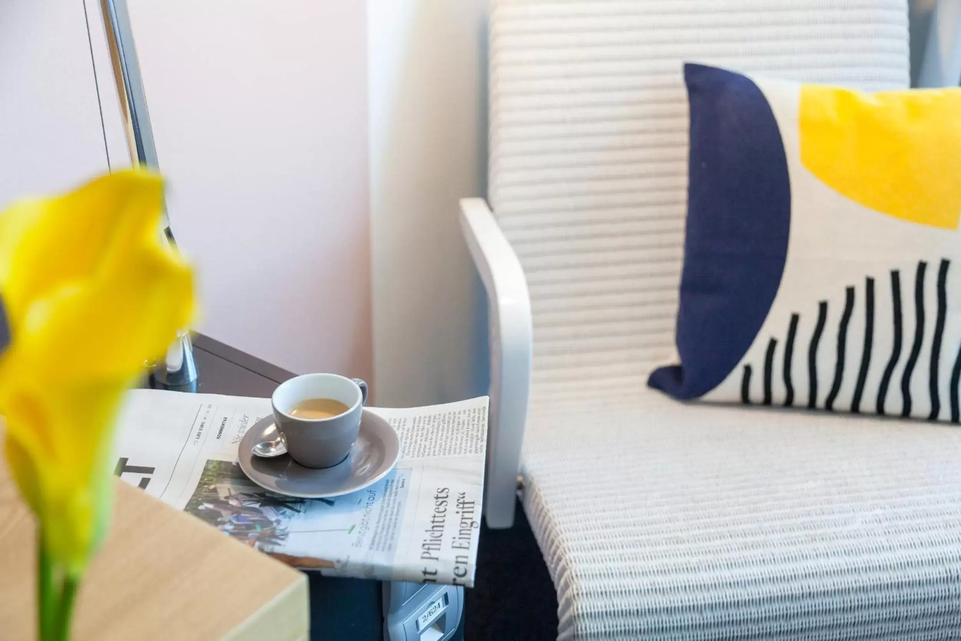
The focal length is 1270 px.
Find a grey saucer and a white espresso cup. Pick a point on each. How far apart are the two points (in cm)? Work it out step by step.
Grey saucer: at (329, 478), depth ≈ 102.1 cm
White espresso cup: at (319, 430), depth ≈ 99.7 cm
Offset in the image plane ≈ 4.1 cm
Depth offset = 102.1 - 99.7 = 2.4 cm
Total distance = √(offset in the image plane² + depth offset²) = √(4.1² + 2.4²) = 4.8 cm
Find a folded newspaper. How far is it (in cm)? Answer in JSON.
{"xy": [320, 528], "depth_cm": 97.7}
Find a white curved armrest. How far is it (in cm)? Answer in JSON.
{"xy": [501, 353], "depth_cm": 123.0}
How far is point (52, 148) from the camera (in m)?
1.29
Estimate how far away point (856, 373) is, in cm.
137.1
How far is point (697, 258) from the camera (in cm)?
140.3
